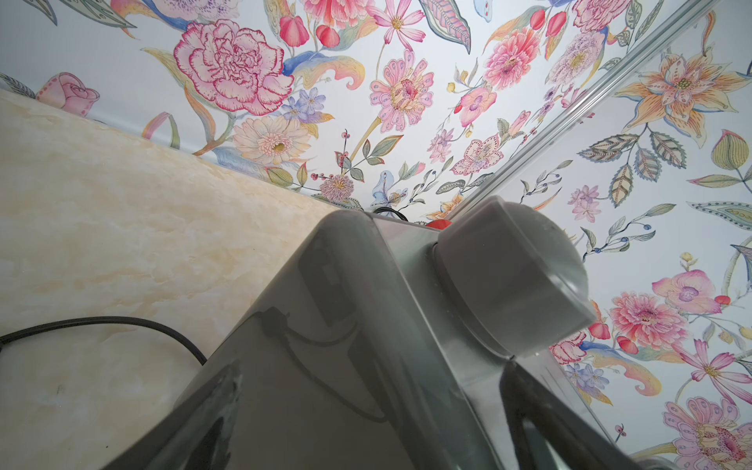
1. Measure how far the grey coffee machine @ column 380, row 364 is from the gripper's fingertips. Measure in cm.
Distance is 1.2cm.
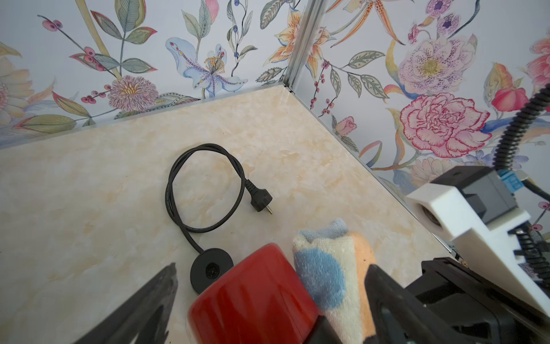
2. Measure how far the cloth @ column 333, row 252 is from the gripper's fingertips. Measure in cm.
Distance is 6.5cm.
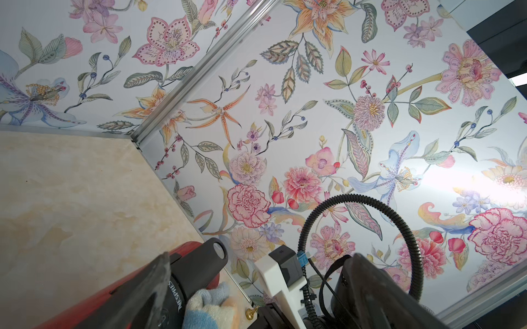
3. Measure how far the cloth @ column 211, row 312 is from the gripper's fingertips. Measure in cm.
Distance is 13.2cm.
